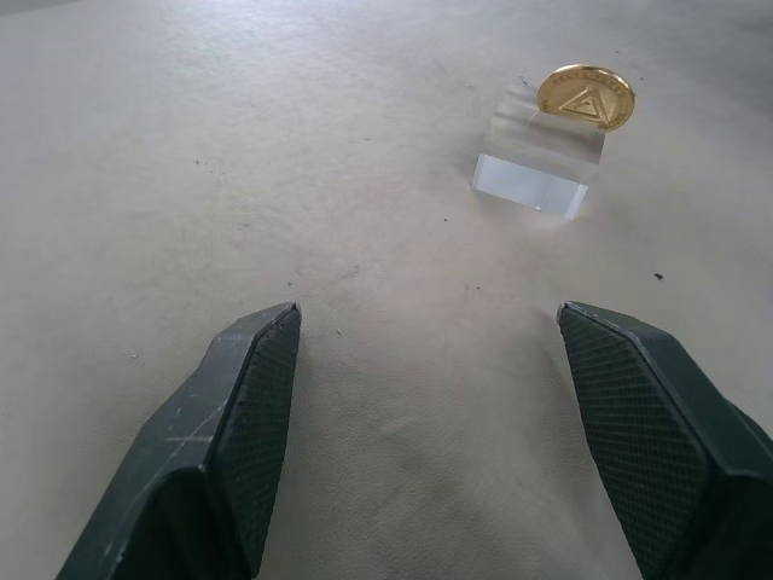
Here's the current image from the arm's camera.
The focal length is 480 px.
The object referred to as the gold coin is roughly 0.024 meters long.
The camera's distance to the gold coin comes out to 0.125 meters.
